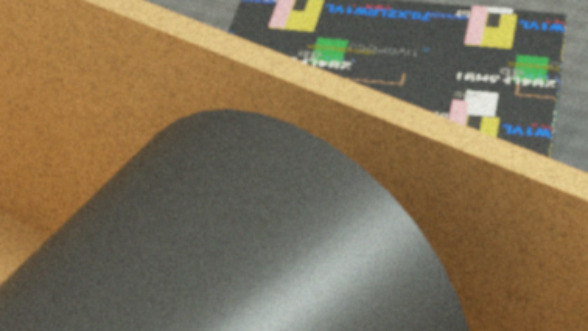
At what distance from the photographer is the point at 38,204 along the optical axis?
18.81 inches

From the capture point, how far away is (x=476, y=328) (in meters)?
0.402

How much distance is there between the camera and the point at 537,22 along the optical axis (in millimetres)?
519

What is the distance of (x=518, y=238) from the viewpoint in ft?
1.257

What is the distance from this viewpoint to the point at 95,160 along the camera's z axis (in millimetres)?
456

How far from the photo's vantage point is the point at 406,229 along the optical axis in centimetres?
35.2
